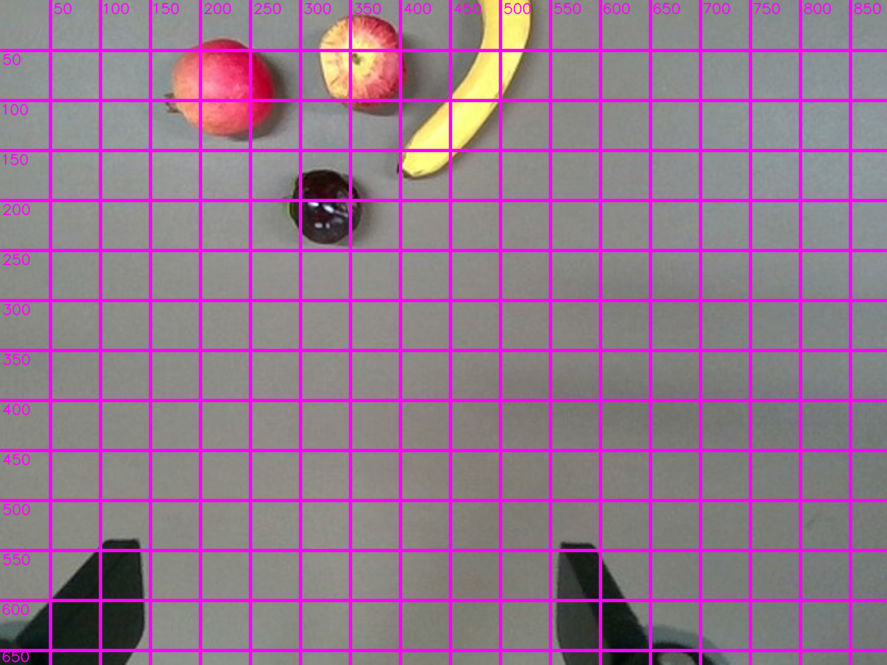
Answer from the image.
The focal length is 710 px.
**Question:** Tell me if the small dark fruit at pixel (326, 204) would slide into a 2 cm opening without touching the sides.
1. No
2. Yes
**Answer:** 1

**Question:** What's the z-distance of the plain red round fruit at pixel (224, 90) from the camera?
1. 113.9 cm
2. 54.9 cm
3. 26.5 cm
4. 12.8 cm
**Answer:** 2

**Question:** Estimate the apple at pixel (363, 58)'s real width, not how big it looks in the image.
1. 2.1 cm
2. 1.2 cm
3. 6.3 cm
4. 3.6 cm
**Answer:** 3

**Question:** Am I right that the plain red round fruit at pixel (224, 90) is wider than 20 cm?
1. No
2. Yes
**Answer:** 1

